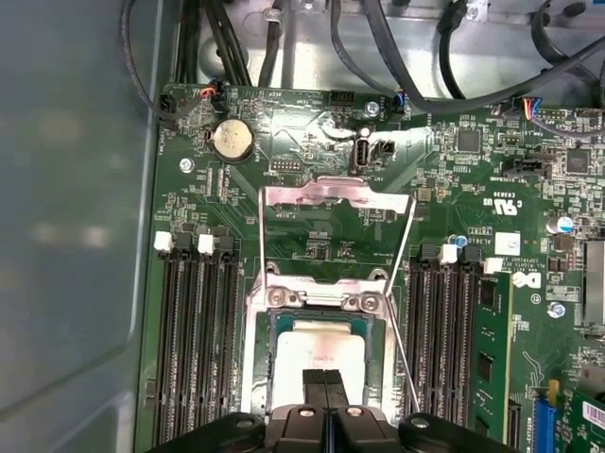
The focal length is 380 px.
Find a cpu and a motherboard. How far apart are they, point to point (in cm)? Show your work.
Cpu: pixel (317, 351), depth: about 18.2 cm
Motherboard: pixel (313, 142), depth: about 19.6 cm
Difference across the image: about 10.5 cm
Depth difference = 19.6 - 18.2 = 1.4 cm
Distance = sqrt(difference across the image^2 + depth difference^2) = sqrt(10.5^2 + 1.4^2) = 10.6 cm
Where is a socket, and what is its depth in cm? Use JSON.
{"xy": [254, 320], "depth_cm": 18.9}
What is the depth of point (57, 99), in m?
0.116
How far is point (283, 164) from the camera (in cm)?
19.5
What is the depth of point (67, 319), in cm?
13.1
